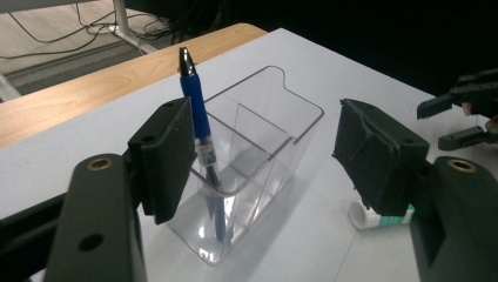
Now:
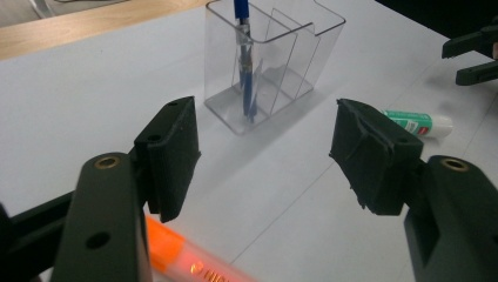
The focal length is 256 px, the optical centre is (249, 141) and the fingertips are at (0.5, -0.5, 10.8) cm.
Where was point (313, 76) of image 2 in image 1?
[294, 160]
